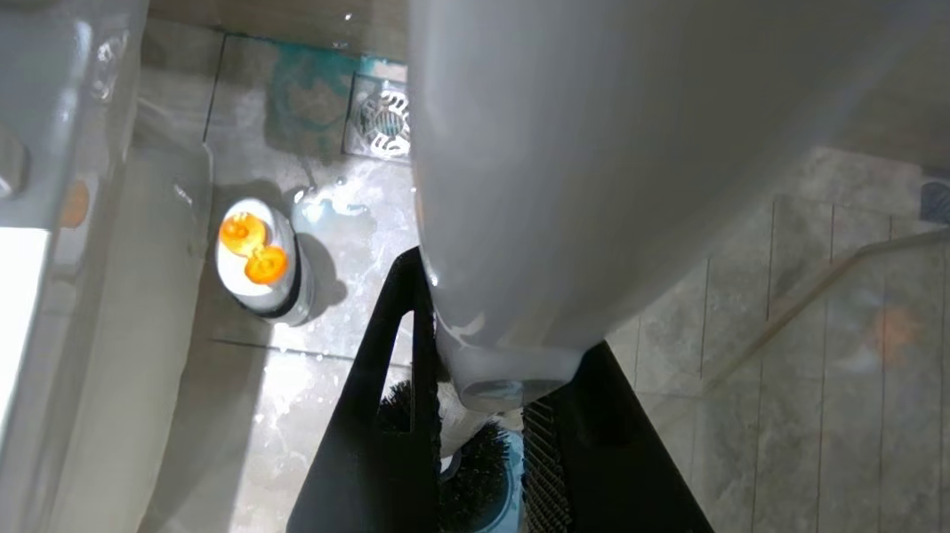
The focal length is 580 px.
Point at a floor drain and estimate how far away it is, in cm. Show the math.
Position in the image: (380, 121)
Opposite edges: (374, 158), (386, 80)
Size in pixels = √((386 - 374)² + (158 - 80)²) = 79 px
True size ≈ 9.9 cm
Depth = focal length × true size / size in pixels = 580 × 9.9 / 79 = 72.7 cm
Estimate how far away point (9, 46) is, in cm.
23.6
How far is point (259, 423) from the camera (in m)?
0.63
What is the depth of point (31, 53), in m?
0.24
